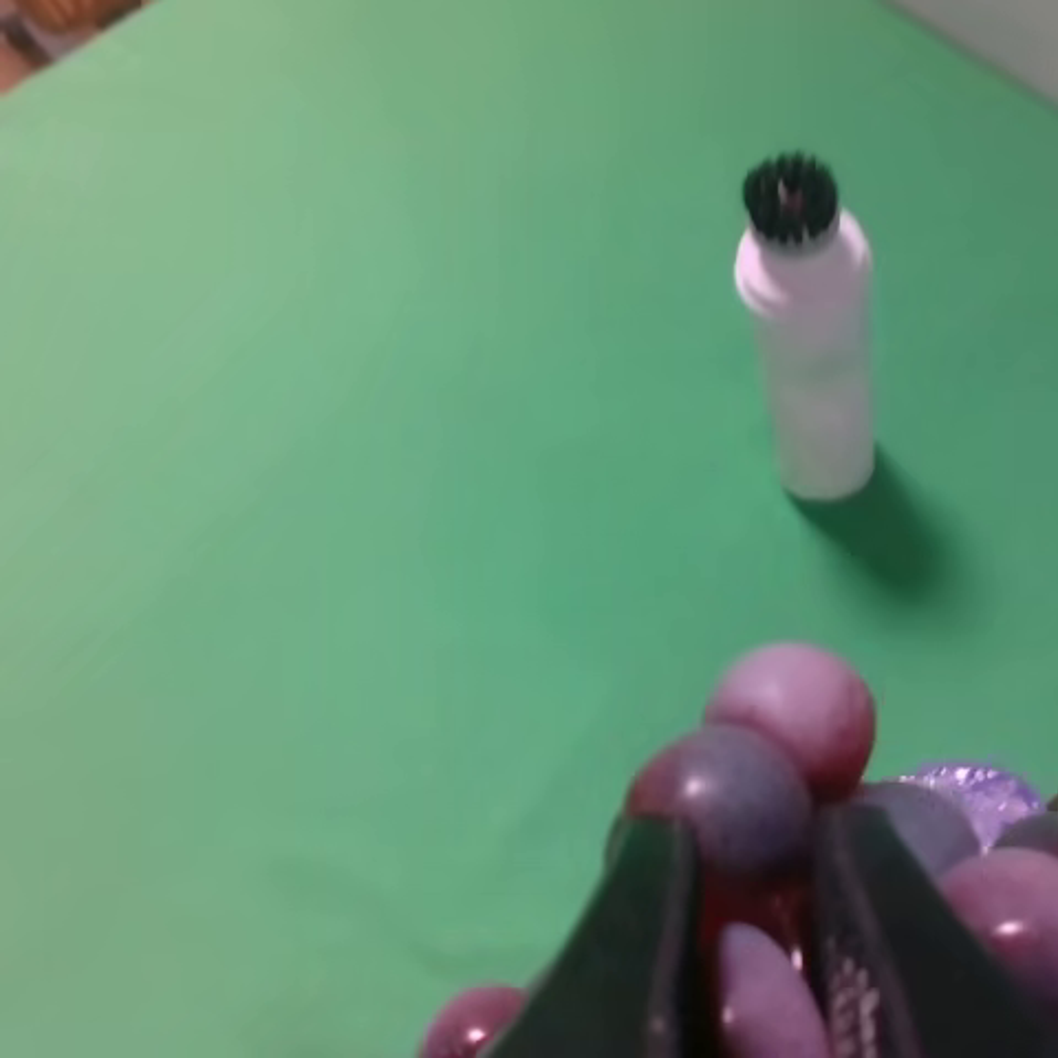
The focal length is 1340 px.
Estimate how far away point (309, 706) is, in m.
0.462
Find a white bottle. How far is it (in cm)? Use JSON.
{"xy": [801, 281], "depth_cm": 37.7}
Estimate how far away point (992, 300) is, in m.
0.518
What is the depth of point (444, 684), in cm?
46.1
